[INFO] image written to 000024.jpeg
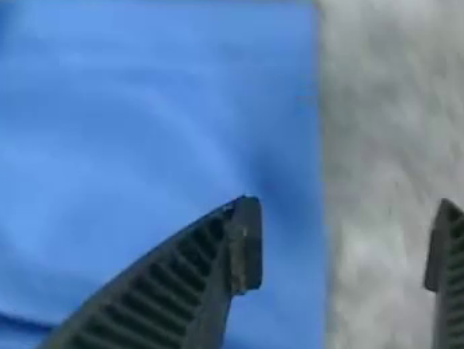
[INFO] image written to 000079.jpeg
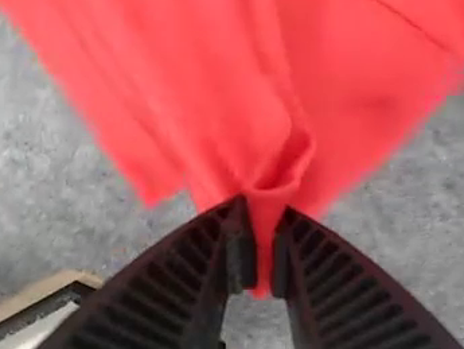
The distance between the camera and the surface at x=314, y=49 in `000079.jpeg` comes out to 18.0 cm.
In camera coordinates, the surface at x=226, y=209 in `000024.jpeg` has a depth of 12.7 cm.
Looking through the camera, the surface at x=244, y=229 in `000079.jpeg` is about 12.8 cm away.
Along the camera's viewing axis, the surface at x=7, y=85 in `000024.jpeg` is 14.6 cm out.
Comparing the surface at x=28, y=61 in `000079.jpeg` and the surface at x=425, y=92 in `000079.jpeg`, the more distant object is the surface at x=28, y=61 in `000079.jpeg`.
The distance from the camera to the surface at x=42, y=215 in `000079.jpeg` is 24.6 cm.
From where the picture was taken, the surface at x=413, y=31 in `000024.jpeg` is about 14.3 cm away.
